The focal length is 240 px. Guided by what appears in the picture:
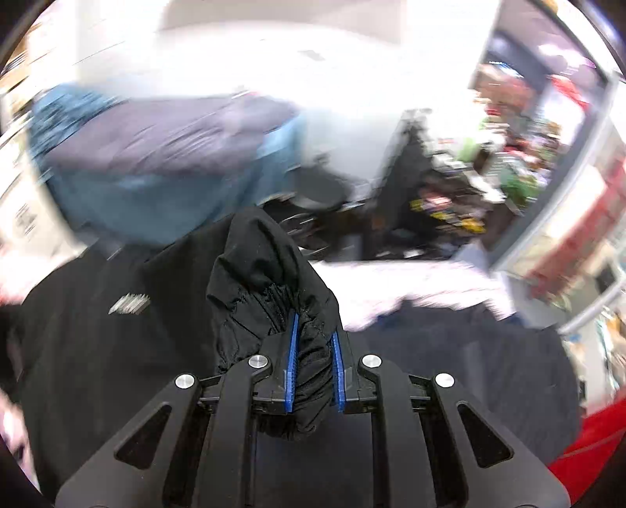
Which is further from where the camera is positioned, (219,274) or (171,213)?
(171,213)

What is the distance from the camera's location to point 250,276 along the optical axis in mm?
130

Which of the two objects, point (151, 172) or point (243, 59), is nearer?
point (151, 172)

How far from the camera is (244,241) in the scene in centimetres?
13.1

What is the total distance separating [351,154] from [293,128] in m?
0.49

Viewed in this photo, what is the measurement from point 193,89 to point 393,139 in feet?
4.48

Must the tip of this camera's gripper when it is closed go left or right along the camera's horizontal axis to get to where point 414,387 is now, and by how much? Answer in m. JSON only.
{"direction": "right", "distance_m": 0.035}

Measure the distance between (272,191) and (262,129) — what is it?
293 mm

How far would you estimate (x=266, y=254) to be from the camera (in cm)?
13.3

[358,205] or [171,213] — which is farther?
[358,205]

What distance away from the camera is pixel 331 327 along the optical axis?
0.11 m

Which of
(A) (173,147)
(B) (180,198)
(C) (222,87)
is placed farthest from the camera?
(C) (222,87)

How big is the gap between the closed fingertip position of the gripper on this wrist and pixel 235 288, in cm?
4.9

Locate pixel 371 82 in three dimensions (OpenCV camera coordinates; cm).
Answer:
(31.0, -93.3, 103.5)

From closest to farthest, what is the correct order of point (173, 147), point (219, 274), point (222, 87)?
1. point (219, 274)
2. point (173, 147)
3. point (222, 87)

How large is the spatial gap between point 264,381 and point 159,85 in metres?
2.04

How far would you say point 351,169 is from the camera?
1449 millimetres

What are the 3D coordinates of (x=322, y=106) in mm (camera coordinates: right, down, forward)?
(52, -853, 1198)

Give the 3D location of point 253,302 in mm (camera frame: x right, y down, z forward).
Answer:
(-34, 27, 131)

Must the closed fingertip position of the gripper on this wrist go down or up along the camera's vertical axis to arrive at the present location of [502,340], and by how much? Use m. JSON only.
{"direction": "down", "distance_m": 0.115}

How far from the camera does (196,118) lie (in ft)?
2.76

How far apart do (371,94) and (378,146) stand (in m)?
0.33

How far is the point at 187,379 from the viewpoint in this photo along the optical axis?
0.221 feet

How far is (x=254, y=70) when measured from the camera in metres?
1.09

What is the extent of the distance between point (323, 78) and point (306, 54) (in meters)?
0.18

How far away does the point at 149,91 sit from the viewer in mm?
1203

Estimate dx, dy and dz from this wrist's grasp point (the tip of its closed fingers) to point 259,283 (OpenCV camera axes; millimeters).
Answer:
(-32, -20, 3)
